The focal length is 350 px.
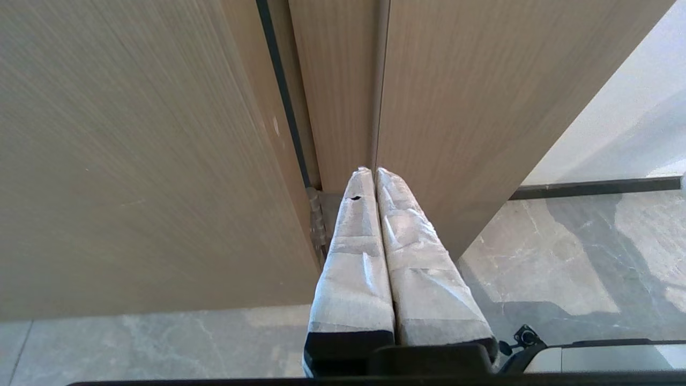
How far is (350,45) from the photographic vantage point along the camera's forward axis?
239mm

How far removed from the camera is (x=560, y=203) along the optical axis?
30.62 inches

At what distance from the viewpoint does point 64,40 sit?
0.150m

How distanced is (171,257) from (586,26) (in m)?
0.433

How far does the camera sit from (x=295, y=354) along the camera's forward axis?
2.103ft

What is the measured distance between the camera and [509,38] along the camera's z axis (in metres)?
0.223

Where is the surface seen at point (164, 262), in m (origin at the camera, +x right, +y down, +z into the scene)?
(-0.214, 0.076, 0.416)

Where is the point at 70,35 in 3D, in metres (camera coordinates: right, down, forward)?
(-0.116, -0.070, 0.148)

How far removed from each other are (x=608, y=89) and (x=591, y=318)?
16.63 inches

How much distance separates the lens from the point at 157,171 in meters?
0.243

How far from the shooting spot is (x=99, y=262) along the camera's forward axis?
40.7 cm

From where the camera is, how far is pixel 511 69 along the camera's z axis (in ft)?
0.810

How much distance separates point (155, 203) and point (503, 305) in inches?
25.12

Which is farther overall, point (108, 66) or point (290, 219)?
point (290, 219)

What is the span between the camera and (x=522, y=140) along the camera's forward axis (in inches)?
12.83

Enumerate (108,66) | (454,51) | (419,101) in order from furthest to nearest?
(419,101) → (454,51) → (108,66)

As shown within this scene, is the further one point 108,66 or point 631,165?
point 631,165

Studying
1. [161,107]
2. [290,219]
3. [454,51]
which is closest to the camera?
[161,107]

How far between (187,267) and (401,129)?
311 mm

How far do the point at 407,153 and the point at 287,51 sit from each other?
0.484ft

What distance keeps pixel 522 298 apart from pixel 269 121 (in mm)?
653

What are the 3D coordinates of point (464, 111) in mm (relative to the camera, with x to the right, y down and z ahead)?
(98, -71, 285)

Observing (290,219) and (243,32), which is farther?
(290,219)
